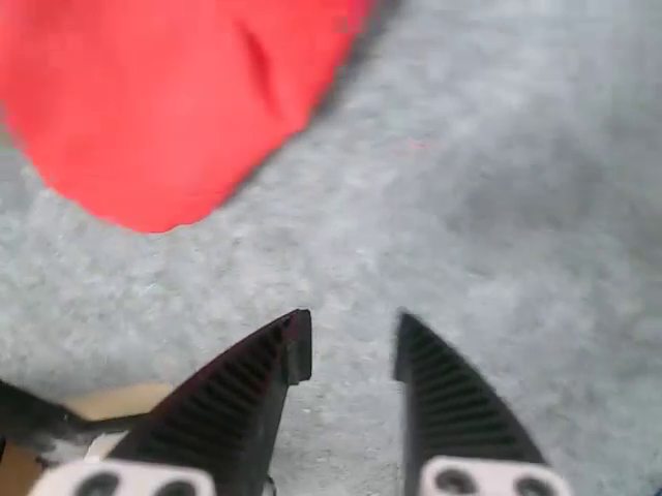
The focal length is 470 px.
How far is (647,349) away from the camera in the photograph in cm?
20.8

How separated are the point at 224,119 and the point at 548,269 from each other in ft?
0.455

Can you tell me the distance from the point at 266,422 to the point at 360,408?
0.438 ft

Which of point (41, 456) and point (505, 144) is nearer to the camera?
point (505, 144)

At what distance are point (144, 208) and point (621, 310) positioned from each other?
7.70 inches

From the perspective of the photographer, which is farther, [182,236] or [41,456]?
[41,456]

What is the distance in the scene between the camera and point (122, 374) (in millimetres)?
224

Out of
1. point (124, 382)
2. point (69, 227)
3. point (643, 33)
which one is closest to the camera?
point (643, 33)

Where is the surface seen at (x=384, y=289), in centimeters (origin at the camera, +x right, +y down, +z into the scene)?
(1.8, 1.8, 19.7)

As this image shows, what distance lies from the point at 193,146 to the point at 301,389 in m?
0.122

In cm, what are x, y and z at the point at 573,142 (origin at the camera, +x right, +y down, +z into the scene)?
(8.3, -3.8, 16.8)

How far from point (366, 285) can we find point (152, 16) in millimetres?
124

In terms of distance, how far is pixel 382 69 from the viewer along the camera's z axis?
0.159 m

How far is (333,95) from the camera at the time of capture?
0.163 metres

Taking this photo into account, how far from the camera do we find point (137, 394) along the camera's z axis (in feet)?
0.760

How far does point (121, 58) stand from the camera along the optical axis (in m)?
0.154

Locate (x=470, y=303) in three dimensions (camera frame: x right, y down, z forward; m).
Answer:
(0.055, 0.023, 0.199)

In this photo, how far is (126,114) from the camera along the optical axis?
156 millimetres

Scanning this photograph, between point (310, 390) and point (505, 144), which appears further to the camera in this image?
point (310, 390)

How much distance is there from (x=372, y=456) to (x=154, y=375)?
0.117 m

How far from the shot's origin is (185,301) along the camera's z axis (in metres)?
0.205

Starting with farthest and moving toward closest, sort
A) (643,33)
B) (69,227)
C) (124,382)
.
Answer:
(124,382) → (69,227) → (643,33)

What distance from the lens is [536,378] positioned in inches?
8.61
